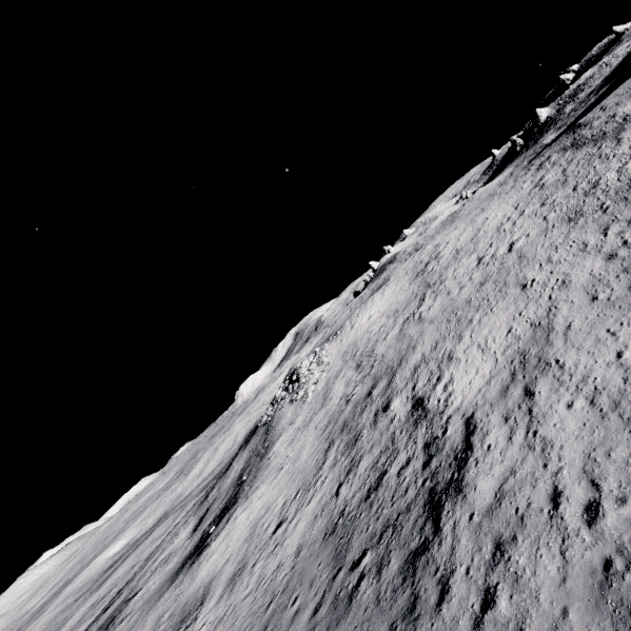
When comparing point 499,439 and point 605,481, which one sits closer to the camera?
point 605,481

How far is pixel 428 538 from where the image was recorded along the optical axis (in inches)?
453

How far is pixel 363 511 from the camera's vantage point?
15.7m

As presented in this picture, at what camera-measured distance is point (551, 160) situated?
34412 millimetres

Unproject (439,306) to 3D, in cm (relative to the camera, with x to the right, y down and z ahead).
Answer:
(1059, -79, 2839)

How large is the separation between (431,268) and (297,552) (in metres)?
31.5

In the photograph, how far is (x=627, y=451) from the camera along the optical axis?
28.6ft

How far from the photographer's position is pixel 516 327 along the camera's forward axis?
1778 cm

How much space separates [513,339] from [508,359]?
1.50 m

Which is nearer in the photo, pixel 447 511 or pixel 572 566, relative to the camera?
pixel 572 566

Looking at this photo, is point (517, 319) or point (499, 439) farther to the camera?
point (517, 319)

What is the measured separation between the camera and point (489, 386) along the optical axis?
15848 millimetres

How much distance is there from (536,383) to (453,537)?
6819 mm

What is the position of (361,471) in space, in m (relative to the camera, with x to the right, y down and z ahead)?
(2.61, 8.70, 18.73)

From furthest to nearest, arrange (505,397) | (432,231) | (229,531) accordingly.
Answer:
(432,231), (229,531), (505,397)

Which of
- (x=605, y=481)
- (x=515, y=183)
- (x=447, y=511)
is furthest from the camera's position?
(x=515, y=183)

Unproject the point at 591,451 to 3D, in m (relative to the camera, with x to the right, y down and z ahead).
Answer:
(7.92, 3.90, 9.49)

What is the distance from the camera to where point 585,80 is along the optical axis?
64.2m

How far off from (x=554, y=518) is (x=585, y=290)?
11.5 m

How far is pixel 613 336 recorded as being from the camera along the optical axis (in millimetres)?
12253

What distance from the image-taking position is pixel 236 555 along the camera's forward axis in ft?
74.1

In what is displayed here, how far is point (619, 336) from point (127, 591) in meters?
58.6

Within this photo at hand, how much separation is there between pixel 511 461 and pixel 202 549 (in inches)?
1053
